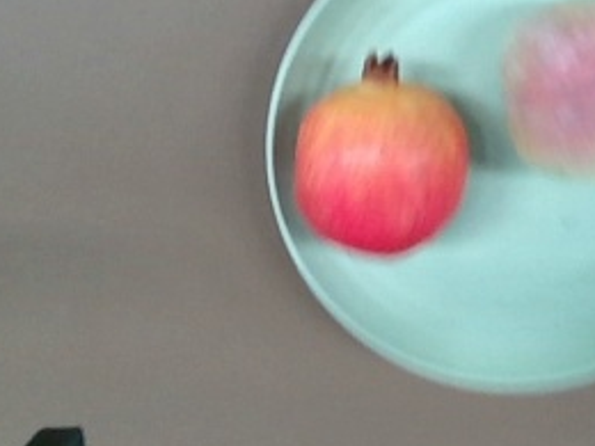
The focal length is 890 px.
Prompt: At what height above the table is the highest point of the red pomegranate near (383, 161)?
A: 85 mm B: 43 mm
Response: A: 85 mm

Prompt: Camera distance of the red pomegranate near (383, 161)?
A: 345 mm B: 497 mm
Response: A: 345 mm

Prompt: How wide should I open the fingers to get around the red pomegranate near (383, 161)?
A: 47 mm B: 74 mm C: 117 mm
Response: B: 74 mm

